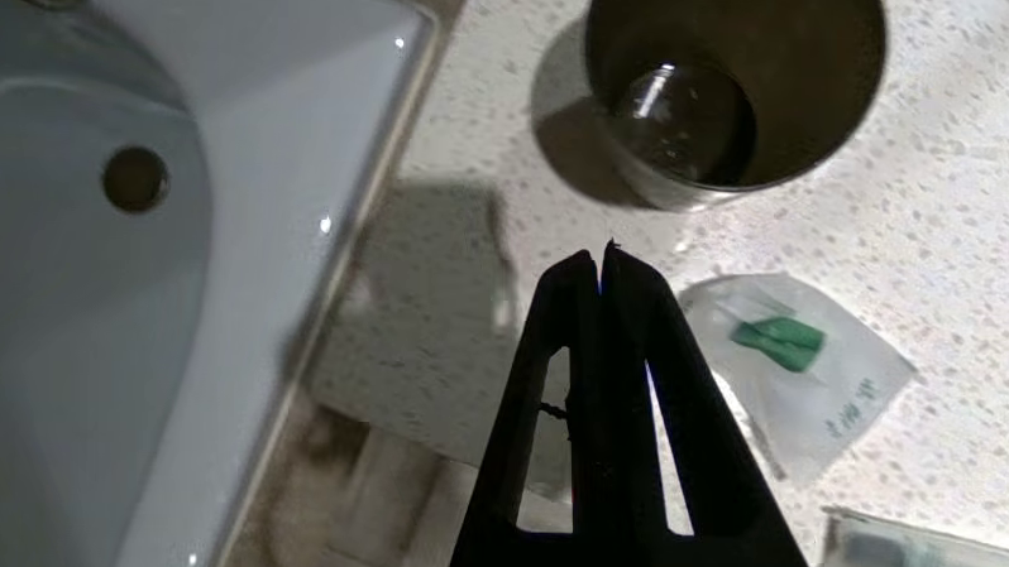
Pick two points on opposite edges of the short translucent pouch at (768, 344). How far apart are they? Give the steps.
Physical size: about 8.3 cm
Opposite edges: (704, 280), (862, 437)
Size in pixels = sqrt((862 - 704)^2 + (437 - 280)^2) = 223 px
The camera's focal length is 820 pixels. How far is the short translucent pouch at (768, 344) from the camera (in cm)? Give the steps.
Distance from the camera = focal length * physical size / size in pixels = 820 * 8.3 / 223 = 30.5 cm
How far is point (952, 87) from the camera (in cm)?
31.4
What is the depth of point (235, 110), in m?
0.574
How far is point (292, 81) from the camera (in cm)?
56.9
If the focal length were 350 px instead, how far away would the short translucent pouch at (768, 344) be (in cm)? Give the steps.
Distance from the camera = focal length * physical size / size in pixels = 350 * 8.3 / 223 = 13.0 cm
